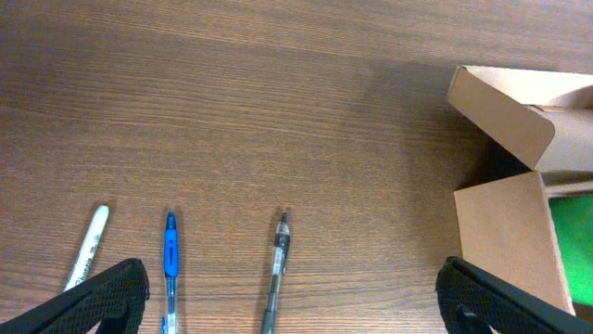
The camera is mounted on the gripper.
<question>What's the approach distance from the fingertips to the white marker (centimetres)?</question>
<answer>About 11.7 centimeters.</answer>
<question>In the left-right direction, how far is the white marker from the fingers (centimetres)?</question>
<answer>Left 18.2 centimeters.</answer>
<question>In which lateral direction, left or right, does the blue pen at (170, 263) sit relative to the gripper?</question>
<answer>Left.</answer>
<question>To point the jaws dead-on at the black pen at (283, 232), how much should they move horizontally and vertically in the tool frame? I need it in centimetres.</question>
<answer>Left 1.3 centimeters and down 10.9 centimeters.</answer>
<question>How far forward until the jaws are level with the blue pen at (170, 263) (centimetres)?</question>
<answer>About 12.7 centimeters.</answer>
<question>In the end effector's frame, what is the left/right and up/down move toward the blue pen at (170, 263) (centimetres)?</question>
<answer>Left 11.1 centimeters and down 11.8 centimeters.</answer>
